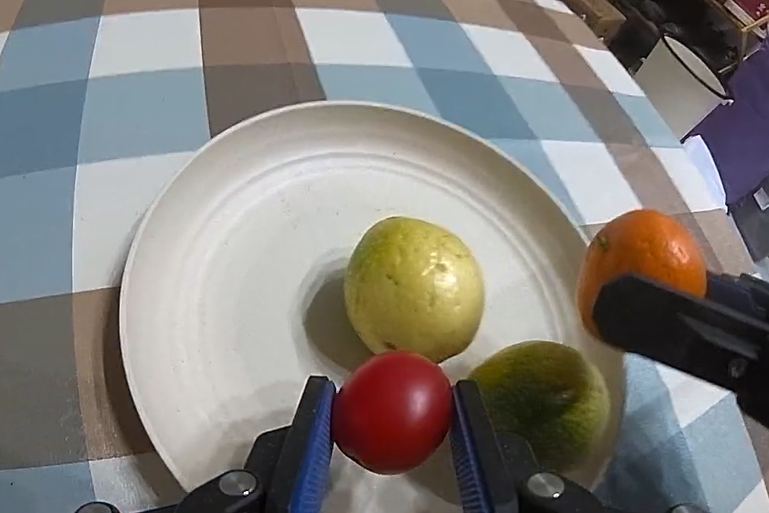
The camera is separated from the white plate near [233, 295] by 17 cm.
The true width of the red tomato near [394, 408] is 3 cm.
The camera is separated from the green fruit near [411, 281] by 15 cm.
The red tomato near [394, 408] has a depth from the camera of 11 cm.
